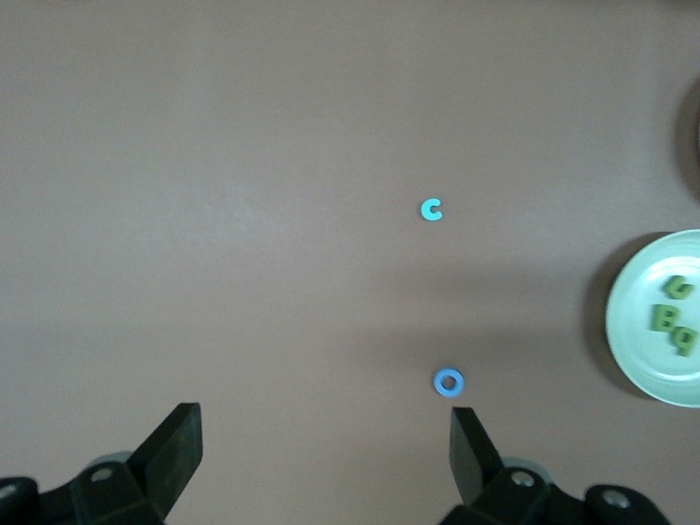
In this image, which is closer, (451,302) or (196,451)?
(196,451)

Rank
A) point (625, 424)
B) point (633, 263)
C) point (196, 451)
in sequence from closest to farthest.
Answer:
1. point (196, 451)
2. point (633, 263)
3. point (625, 424)

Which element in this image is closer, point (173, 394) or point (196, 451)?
point (196, 451)

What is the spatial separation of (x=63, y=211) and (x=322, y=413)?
0.391 m

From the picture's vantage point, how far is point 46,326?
50.7 cm

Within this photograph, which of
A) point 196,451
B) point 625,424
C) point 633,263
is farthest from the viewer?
point 625,424

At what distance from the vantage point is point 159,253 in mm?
500

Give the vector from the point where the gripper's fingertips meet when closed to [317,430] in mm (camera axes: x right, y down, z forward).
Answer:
(-32, 133, 342)

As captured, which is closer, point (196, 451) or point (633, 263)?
point (196, 451)

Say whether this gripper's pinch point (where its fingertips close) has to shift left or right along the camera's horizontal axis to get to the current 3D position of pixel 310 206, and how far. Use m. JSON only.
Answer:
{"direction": "left", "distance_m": 0.040}

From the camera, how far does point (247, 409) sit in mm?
507

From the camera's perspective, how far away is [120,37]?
49.1cm

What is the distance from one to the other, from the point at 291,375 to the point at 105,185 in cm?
31.5

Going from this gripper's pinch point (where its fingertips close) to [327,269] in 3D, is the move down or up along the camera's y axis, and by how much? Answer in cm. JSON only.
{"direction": "up", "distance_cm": 5.9}

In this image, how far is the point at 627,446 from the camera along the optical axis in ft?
1.639

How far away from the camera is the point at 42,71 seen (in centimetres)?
49.4

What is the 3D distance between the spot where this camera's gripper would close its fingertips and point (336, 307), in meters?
0.335

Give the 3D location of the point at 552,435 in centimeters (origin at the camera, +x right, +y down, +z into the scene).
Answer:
(23.7, 20.1, 50.1)

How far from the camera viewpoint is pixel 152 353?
50.6 centimetres

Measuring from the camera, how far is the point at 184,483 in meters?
0.137

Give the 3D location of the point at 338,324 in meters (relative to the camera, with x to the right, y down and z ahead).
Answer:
(-0.018, 0.067, 0.500)

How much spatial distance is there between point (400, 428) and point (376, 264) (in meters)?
0.198

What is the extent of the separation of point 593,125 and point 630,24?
0.119 metres

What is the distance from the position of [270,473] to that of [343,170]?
1.223ft

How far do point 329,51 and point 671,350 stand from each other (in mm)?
524

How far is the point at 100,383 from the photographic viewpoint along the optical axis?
50.9cm

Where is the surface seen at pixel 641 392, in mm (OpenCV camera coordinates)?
(340, 148, 496)
